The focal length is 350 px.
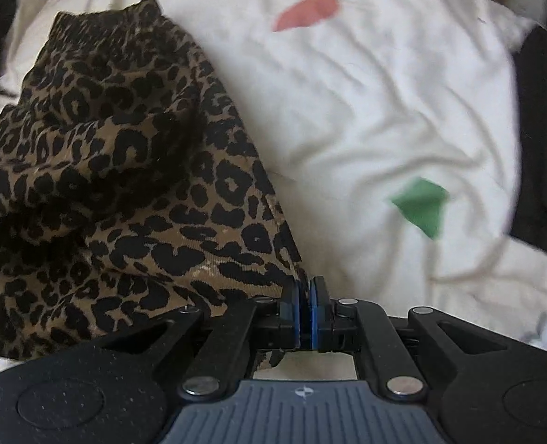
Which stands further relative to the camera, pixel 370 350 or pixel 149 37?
pixel 149 37

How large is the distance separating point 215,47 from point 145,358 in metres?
0.304

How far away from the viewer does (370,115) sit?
237 millimetres

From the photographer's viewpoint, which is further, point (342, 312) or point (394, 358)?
point (342, 312)

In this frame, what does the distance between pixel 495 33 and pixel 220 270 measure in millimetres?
303

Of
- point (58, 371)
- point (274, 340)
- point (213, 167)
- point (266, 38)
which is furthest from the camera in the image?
point (266, 38)

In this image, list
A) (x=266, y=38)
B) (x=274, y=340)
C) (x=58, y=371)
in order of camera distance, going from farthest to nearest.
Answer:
(x=266, y=38)
(x=274, y=340)
(x=58, y=371)

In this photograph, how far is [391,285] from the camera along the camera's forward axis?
20.2 centimetres

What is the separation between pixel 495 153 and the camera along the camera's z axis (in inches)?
8.06

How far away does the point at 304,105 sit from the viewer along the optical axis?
0.836 feet

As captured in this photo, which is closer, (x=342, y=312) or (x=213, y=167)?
(x=342, y=312)

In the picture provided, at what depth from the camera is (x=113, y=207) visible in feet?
0.695

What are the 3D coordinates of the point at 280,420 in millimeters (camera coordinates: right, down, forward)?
(0, 34, 53)

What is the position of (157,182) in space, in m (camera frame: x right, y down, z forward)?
(-0.073, -0.024, 0.208)

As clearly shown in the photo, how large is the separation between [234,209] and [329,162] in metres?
0.083

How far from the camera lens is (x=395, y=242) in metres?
0.209

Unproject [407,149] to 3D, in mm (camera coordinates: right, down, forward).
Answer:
(92, -50, 223)

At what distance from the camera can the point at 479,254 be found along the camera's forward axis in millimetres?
192

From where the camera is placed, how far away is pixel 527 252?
18.3cm

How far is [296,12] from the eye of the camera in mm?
289

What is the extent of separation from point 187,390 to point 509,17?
37.6 centimetres

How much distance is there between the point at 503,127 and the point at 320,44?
16.7 centimetres

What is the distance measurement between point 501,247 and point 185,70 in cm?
27.6
